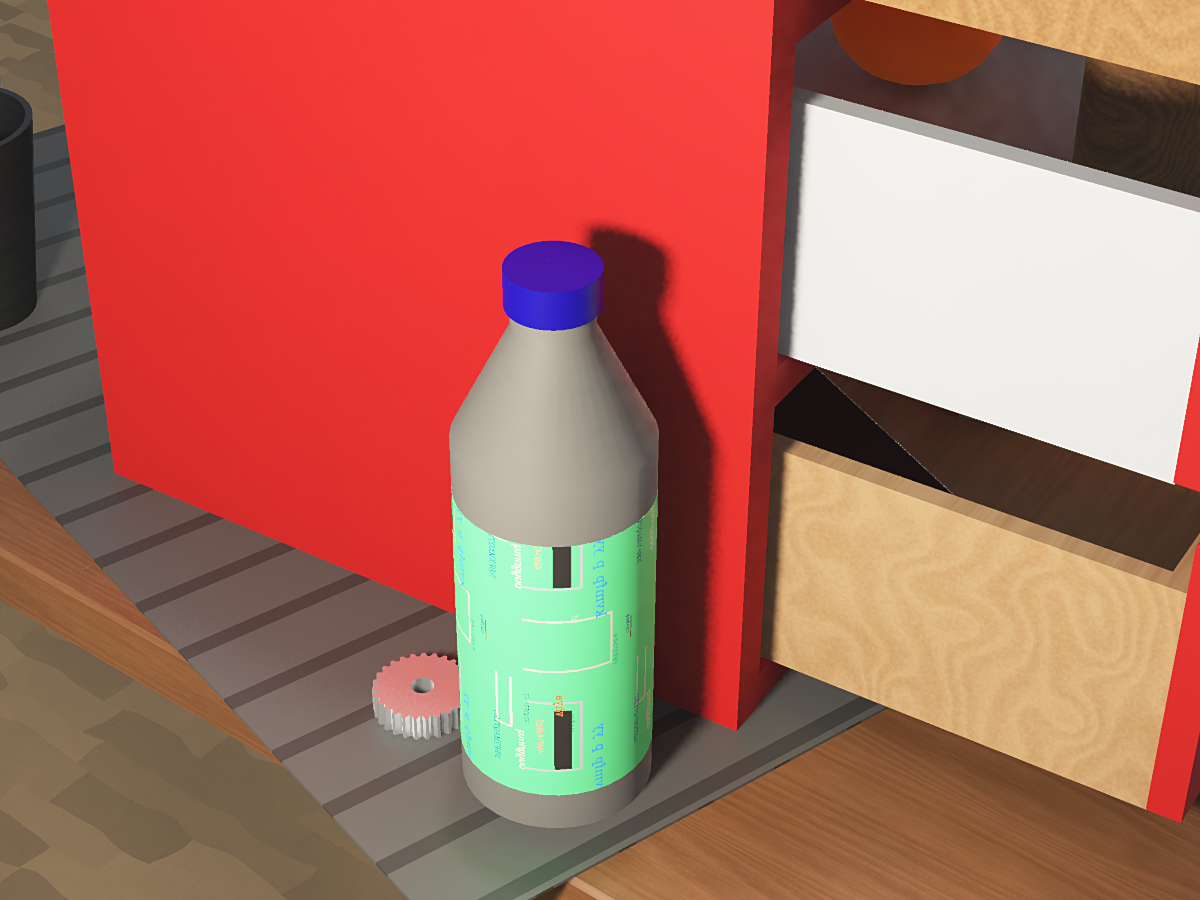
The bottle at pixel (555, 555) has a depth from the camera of 0.707 m.
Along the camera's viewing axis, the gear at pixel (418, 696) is 0.812 m out.
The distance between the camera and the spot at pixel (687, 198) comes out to 0.707 m.
